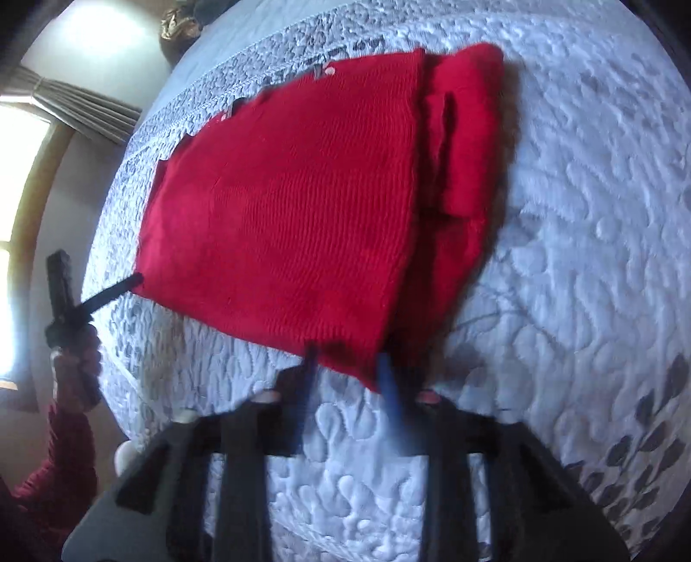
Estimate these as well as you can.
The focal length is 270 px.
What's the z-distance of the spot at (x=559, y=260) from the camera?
around 0.105 m
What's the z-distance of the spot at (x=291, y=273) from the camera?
around 0.172 m
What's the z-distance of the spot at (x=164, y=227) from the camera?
around 0.278 m
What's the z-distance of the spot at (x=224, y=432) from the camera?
around 0.061 m
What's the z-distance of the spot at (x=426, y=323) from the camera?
around 0.132 m
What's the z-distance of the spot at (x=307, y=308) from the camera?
around 0.162 m
